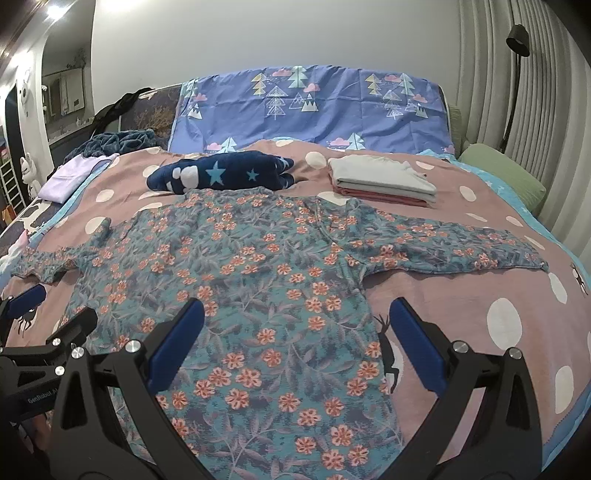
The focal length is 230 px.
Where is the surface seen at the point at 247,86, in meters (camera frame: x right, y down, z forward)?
(-0.241, -0.750, 0.978)

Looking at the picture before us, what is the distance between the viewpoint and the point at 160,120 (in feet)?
3.338

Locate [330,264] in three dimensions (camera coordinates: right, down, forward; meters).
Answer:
(0.046, 0.040, 0.288)

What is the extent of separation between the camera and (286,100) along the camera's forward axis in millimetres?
981

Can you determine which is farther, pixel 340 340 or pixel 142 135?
pixel 142 135

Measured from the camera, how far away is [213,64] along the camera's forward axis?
40.20 inches

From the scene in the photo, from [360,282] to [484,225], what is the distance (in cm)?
37.8

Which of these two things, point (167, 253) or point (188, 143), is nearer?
point (167, 253)

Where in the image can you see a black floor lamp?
(515, 74)

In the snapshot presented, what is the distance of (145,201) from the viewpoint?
495mm

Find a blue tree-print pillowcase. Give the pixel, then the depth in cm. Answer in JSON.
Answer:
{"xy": [314, 107], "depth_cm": 98.2}

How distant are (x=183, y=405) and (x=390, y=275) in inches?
10.68

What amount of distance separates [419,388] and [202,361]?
0.693 feet

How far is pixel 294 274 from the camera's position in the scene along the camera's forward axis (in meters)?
0.282

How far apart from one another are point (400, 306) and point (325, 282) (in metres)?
0.169

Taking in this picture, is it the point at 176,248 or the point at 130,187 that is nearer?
the point at 176,248

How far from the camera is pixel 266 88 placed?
0.973 meters

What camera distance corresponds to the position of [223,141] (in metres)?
1.002

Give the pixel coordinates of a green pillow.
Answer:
(506, 174)

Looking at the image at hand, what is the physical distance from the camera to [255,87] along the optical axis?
0.976m
